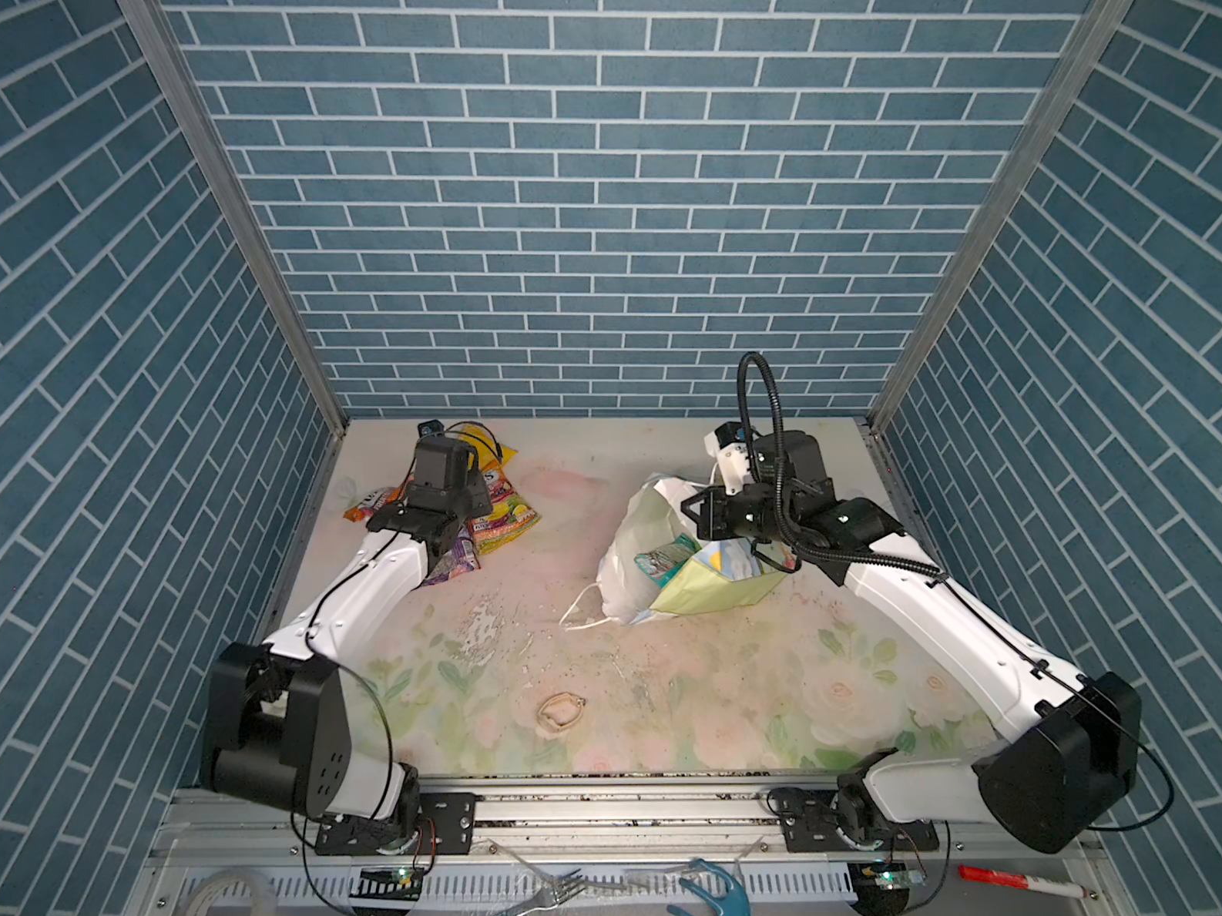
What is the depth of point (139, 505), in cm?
72.1
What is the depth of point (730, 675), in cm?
88.6
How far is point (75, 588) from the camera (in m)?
0.628
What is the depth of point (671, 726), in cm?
84.1
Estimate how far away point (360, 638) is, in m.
0.511
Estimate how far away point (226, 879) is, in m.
0.691
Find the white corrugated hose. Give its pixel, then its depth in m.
(252, 882), 0.704 m
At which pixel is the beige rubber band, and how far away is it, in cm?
(548, 726), 82.0 cm
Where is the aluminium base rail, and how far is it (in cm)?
(553, 817), 76.9 cm
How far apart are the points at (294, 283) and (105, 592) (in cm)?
61.0
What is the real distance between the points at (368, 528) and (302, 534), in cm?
59.9
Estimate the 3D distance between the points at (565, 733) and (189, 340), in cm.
79.0
